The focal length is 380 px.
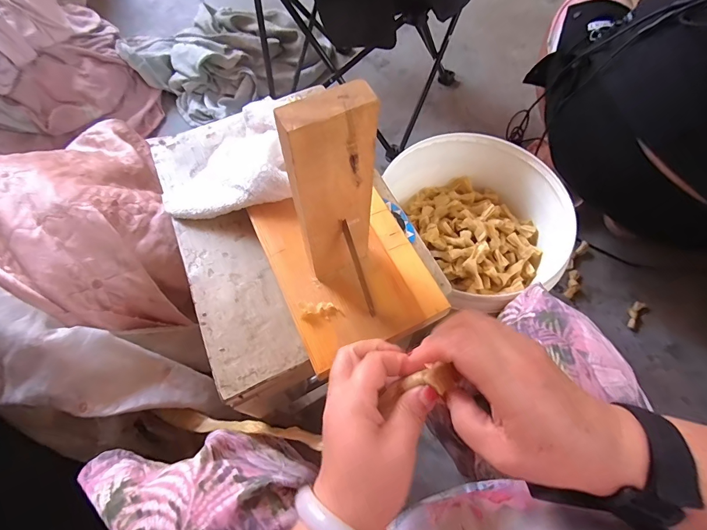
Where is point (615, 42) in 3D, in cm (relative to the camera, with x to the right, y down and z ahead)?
(46.2, -39.3, 67.0)

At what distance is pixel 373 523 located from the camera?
229 millimetres

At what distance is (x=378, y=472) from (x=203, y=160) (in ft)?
1.360

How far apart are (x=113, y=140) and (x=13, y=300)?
0.499 metres

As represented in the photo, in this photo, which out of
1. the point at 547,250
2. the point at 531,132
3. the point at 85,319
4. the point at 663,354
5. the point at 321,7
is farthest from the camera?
the point at 531,132

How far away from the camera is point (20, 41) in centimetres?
90.2

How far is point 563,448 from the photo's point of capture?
215 mm

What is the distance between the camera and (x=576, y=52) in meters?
0.714

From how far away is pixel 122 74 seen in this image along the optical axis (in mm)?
1052

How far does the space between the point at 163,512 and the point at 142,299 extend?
297 mm

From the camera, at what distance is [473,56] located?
1.180 meters

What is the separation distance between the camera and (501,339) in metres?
0.239

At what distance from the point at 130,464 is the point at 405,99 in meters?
1.168

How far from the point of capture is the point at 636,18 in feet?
2.134

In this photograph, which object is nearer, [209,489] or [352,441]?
[352,441]

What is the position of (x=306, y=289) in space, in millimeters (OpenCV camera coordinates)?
(-46, 24, 371)

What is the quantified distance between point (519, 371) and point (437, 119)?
3.355 ft

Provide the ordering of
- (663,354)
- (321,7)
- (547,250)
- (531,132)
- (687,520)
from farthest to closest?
(531,132)
(663,354)
(321,7)
(547,250)
(687,520)

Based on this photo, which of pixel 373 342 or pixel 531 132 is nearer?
pixel 373 342

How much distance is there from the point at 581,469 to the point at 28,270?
0.586 meters

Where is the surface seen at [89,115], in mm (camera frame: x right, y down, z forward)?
(-677, -384, 972)

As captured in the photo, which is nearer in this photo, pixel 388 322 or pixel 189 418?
pixel 388 322

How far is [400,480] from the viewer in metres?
0.238
